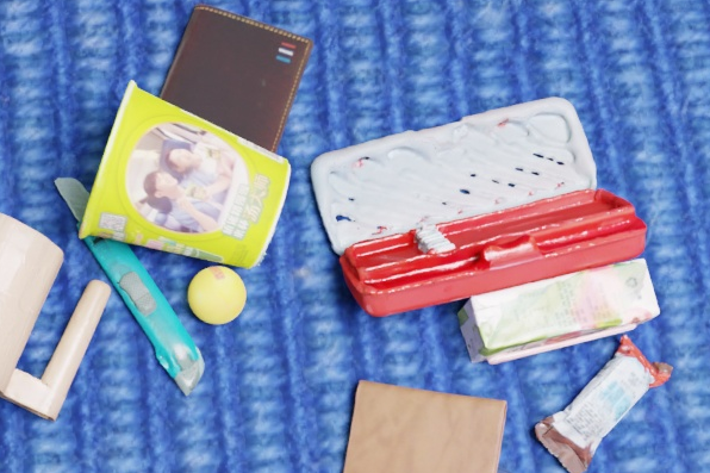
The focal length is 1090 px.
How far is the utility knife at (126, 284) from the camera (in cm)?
77.3
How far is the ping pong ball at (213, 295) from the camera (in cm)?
75.6
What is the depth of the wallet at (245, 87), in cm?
80.8
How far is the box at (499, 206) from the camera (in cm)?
76.7
